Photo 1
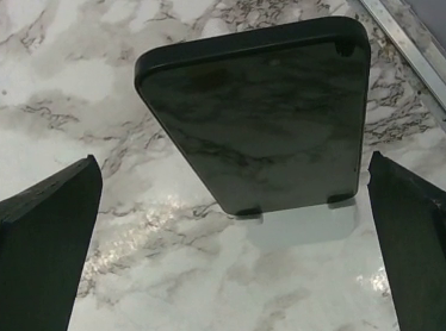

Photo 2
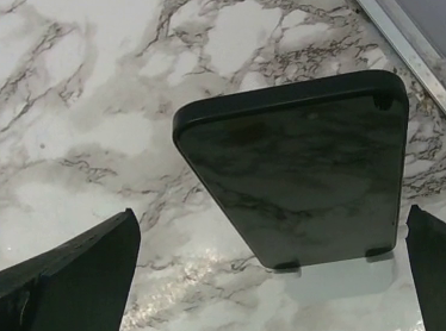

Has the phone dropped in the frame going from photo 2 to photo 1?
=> no
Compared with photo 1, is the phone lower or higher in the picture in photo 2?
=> lower
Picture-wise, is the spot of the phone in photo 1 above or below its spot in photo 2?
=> above
